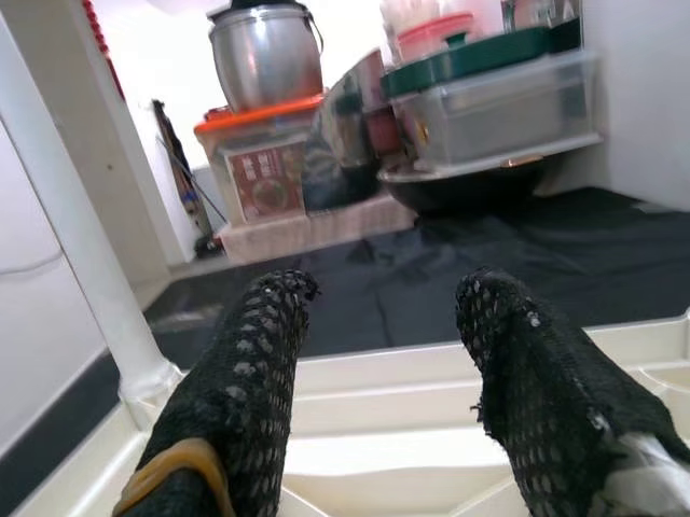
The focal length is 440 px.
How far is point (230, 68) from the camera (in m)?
1.031
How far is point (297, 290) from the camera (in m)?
0.093
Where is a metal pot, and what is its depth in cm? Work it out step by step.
Location: (266, 58)
Edges: (216, 63), (315, 43)
Apparent span = sqrt((315 - 216)^2 + (63 - 43)^2) = 101 px
True span ≈ 24.4 cm
Depth = focal length * true span / apparent span = 440 * 24.4 / 101 = 106.3 cm
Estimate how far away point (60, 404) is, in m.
0.459
